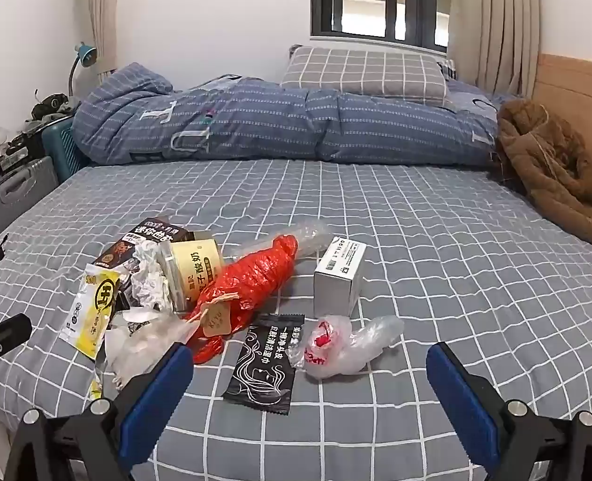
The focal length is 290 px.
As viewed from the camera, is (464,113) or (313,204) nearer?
(313,204)

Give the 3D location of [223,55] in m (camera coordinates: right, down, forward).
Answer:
(-0.342, -0.864, 1.119)

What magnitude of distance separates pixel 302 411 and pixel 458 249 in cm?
37.6

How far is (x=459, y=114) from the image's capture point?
81.1 cm

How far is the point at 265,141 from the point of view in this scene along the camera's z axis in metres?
0.839

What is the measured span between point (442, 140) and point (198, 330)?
0.879m

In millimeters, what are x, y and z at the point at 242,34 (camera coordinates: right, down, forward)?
(-255, -952, 1066)

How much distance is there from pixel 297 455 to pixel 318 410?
1.79 inches

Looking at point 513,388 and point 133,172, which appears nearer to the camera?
point 513,388

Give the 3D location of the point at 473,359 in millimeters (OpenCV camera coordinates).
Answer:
(198, 130, 259)

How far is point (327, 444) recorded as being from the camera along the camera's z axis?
195 millimetres

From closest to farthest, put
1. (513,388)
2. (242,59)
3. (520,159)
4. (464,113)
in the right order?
1. (513,388)
2. (520,159)
3. (464,113)
4. (242,59)

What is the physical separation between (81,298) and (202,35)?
4.248 ft

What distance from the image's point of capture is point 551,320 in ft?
0.913

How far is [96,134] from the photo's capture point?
895 millimetres

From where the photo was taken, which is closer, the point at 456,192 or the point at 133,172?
the point at 456,192

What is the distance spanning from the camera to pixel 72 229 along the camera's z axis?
534mm

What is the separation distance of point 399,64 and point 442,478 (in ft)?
3.898

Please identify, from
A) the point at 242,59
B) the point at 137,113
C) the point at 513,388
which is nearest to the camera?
the point at 513,388

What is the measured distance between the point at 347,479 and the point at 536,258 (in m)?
0.498

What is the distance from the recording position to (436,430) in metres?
0.199

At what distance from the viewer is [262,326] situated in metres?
0.307

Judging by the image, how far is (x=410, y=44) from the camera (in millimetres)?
1094
